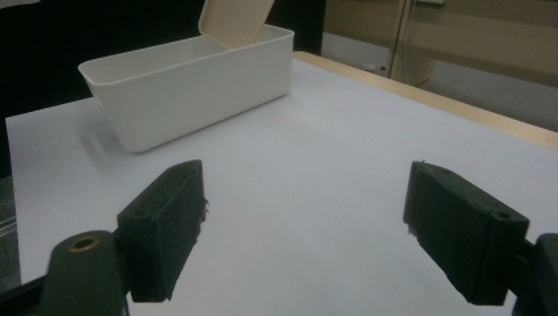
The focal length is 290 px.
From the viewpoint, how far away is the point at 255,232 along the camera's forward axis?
24.9 centimetres

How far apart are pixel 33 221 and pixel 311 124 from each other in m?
0.32

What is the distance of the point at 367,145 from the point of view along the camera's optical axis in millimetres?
347

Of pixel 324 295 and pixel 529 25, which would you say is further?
pixel 529 25

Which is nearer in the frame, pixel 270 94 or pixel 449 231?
pixel 449 231

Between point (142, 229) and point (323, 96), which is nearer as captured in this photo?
point (142, 229)

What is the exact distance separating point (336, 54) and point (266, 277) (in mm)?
2570

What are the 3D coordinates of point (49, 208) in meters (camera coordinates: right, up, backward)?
(-0.224, -0.050, -0.278)

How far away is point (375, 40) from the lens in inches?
67.30

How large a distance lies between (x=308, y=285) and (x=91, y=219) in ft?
0.69

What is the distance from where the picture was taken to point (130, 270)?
0.07 metres

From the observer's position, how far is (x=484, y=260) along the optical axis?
70 millimetres

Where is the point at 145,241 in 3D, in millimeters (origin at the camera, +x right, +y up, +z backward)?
(-30, -19, -65)

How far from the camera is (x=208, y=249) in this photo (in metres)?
0.24

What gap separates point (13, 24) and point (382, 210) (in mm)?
857

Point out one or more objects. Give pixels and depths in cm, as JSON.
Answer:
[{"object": "lid", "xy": [233, 20], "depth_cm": 40.1}, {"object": "box", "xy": [196, 92], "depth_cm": 35.1}]

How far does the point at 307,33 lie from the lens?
126.1 centimetres

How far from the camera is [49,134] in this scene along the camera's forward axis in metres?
0.39
